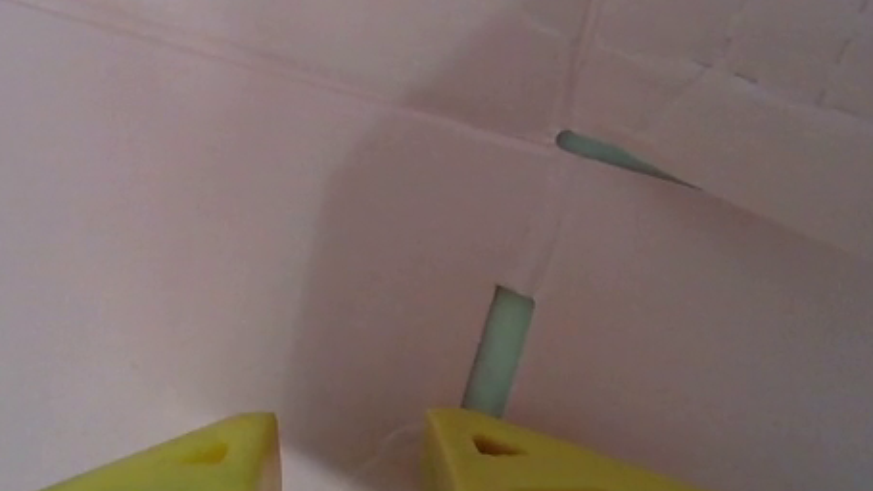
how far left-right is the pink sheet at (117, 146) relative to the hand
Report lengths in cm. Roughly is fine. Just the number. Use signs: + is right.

-3

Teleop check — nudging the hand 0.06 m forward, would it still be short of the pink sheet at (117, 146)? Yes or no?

no

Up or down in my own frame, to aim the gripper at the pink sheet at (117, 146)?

up

